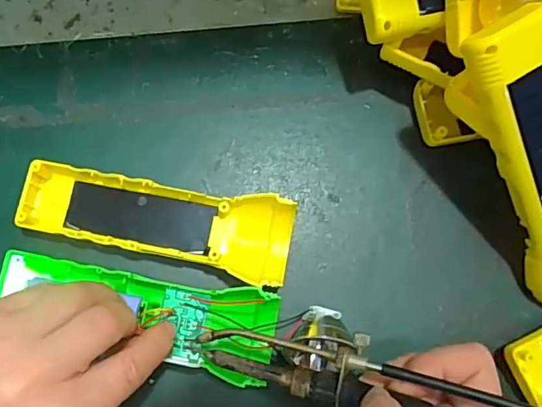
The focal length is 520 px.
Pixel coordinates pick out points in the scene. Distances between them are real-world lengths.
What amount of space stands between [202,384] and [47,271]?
114 millimetres

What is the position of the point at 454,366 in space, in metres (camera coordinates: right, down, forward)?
(0.082, 0.074, 0.246)

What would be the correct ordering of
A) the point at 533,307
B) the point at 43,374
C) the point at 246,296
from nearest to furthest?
the point at 43,374 < the point at 246,296 < the point at 533,307

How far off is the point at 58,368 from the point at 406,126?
25.0 cm

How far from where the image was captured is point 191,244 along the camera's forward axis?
1.013 ft

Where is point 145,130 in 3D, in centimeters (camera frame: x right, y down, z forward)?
(-8.2, -4.8, 33.0)

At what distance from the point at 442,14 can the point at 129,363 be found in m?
0.245

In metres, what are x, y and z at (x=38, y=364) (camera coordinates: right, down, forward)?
(-0.094, 0.065, 0.201)

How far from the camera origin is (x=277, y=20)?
35.3cm

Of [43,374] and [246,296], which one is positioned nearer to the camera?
[43,374]

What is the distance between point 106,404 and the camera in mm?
220

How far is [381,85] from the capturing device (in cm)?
34.9

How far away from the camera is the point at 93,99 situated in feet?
1.092

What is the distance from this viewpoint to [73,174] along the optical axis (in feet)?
1.013

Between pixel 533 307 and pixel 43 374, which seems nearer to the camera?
pixel 43 374

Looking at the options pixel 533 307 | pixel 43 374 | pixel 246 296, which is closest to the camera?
pixel 43 374

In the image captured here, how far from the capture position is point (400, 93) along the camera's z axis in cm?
34.7

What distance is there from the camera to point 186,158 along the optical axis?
0.327m

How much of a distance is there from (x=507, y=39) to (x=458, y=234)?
0.404ft

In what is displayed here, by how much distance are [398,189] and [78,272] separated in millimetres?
203

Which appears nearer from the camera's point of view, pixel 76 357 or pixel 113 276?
pixel 76 357

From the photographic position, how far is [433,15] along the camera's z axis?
0.296 meters

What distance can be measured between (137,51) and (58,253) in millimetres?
144
